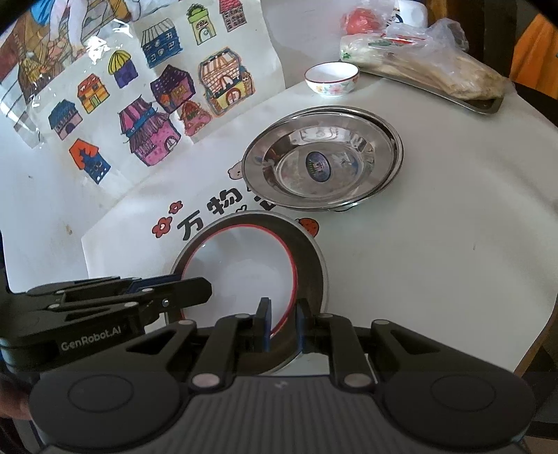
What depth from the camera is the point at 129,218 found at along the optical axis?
339 mm

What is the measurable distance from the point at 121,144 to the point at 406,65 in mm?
465

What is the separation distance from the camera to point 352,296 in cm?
20.4

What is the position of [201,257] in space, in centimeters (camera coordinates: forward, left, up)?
(17.5, 5.6, -1.1)

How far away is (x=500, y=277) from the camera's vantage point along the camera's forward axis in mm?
166

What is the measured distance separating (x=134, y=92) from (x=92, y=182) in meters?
0.15

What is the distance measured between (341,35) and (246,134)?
0.979 ft

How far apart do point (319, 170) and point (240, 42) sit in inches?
10.30

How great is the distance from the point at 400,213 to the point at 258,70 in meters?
0.33

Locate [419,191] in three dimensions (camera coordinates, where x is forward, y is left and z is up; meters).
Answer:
(0.233, -0.139, 0.051)

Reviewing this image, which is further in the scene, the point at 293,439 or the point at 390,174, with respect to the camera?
the point at 390,174

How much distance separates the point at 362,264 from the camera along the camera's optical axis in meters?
0.21

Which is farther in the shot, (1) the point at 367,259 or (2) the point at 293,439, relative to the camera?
(1) the point at 367,259

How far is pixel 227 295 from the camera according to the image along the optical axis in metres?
0.17

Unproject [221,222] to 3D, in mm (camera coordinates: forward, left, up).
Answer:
(175, 42, 14)

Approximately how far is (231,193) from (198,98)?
18.2 cm

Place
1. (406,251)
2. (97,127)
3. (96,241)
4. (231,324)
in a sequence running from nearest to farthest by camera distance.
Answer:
1. (231,324)
2. (406,251)
3. (97,127)
4. (96,241)

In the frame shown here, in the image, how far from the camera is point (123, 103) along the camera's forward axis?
0.28 m

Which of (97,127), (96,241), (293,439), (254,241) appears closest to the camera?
(293,439)

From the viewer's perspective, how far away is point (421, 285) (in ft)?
0.62

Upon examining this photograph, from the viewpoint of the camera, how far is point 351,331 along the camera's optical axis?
8.3cm

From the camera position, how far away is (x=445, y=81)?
27.1 centimetres

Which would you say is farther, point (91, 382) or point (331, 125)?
point (331, 125)
